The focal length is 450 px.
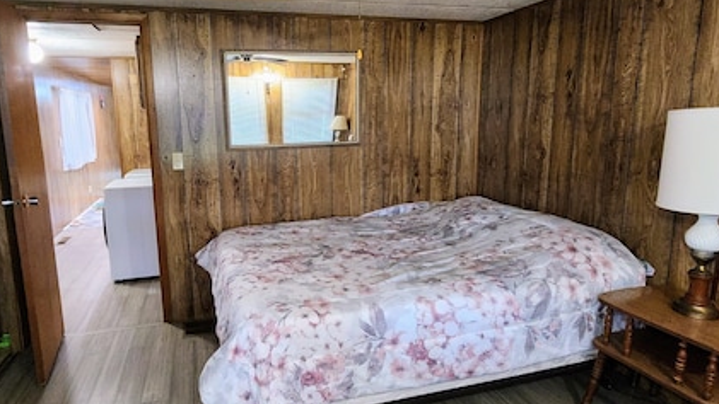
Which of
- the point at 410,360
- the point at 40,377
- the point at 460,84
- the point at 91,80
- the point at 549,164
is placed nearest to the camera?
the point at 410,360

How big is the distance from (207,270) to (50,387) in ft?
3.39

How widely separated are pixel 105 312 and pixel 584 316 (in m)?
3.15

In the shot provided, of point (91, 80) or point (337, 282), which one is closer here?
point (337, 282)

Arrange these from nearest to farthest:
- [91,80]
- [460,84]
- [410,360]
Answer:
[410,360]
[460,84]
[91,80]

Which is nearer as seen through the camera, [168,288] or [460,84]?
[168,288]

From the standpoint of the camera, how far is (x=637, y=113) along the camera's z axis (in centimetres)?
243

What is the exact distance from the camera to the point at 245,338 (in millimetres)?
1719

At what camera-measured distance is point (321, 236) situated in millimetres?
2850

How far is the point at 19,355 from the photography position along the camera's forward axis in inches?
103

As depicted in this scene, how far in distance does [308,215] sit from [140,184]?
1691mm

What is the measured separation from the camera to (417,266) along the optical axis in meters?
2.31

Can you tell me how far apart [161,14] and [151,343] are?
6.98 feet

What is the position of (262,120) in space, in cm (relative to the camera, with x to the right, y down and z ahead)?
(-72, -60, 317)

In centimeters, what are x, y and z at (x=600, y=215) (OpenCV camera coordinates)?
(134, 7, 268)

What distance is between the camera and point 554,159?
9.77ft

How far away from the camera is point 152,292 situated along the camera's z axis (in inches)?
142

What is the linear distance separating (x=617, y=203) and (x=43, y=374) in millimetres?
3252

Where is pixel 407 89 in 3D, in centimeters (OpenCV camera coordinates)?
(34, -86, 342)

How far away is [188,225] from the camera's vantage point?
3.00 meters

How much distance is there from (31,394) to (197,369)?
851mm

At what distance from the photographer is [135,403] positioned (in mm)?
2206
